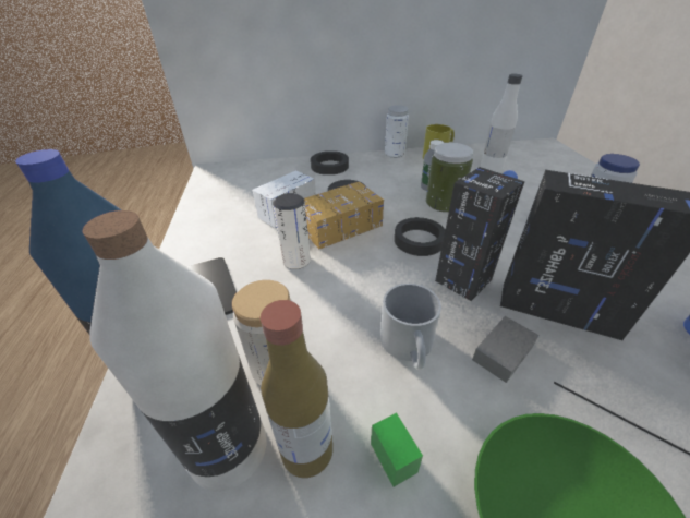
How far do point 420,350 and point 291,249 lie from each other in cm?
29.1

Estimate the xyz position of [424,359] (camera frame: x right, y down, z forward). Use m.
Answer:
(0.099, 0.124, 0.436)

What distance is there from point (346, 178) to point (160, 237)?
1901 mm

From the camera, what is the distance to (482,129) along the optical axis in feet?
3.538

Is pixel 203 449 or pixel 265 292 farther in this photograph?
pixel 265 292

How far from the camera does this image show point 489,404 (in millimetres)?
445

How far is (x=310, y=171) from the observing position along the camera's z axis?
3.176 ft

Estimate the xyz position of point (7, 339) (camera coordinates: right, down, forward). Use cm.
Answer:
(-164.8, 39.3, 172.4)

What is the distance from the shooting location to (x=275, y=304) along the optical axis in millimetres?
268

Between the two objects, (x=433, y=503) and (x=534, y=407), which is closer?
(x=433, y=503)

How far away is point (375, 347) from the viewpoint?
515 millimetres

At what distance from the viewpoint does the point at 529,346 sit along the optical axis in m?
0.480

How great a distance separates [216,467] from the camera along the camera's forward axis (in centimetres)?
34.0

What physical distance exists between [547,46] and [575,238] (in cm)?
78.6

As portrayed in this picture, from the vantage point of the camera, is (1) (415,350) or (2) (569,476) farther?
(1) (415,350)

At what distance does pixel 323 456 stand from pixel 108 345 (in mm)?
244

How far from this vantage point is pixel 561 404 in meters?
0.443
